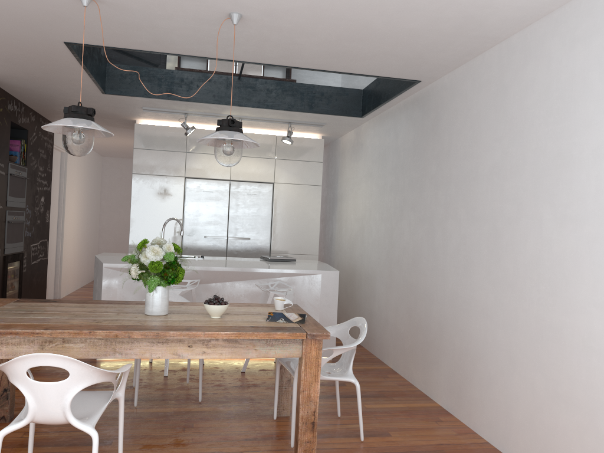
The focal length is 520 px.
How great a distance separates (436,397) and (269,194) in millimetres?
3590

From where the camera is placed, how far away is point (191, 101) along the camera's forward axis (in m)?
5.37

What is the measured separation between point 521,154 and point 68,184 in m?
6.99

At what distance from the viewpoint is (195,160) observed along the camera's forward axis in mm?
6576

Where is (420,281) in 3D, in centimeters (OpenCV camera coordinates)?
(98, 45, 433)

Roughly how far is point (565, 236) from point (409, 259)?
1.99 m

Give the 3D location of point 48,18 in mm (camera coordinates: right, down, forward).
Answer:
(-1599, -1309, 3294)

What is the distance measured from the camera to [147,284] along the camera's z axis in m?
2.89

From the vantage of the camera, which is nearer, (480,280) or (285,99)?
(480,280)

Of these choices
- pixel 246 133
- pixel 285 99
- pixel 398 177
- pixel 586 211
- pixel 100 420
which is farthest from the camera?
pixel 246 133

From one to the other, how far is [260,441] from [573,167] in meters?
2.29

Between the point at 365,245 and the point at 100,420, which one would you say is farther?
the point at 365,245

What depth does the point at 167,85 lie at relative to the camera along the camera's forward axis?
531 centimetres

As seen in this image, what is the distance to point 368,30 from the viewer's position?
3.23m

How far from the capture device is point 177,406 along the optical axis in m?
3.60

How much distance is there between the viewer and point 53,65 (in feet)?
14.2

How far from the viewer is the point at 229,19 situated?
3159mm

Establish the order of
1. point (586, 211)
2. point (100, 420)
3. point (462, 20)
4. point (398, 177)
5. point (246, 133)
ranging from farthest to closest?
1. point (246, 133)
2. point (398, 177)
3. point (100, 420)
4. point (462, 20)
5. point (586, 211)

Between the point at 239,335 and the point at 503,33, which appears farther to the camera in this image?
the point at 503,33

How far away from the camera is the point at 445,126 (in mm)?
4032

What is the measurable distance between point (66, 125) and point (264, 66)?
2.69 meters

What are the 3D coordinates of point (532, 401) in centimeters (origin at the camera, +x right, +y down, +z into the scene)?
(125, 95, 284)

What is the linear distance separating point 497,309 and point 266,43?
229 cm
